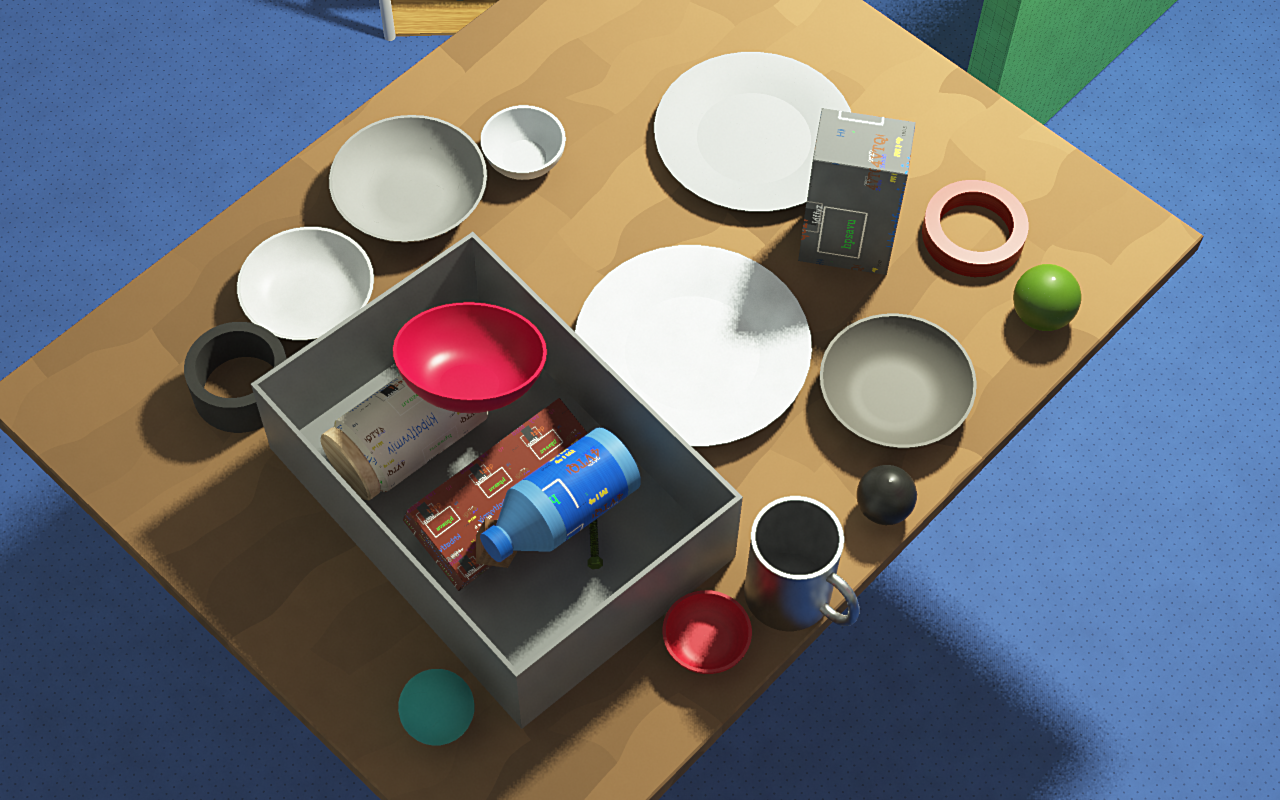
1. Can you tell how far the bottle at pixel [563, 496] is from the camera in metres? Number only.
1.75
2. Is the bowl at pixel [469, 356] nearer the camera than point [1134, 113], or is it the reverse?
bowl at pixel [469, 356]
3. Estimate how far from the lens the mug at pixel [796, 551] is. (Unit: metres) Number only.
1.86
4. Quick one: point [152, 682] nearer the lens than point [678, 117]? Reply YES or NO.
NO
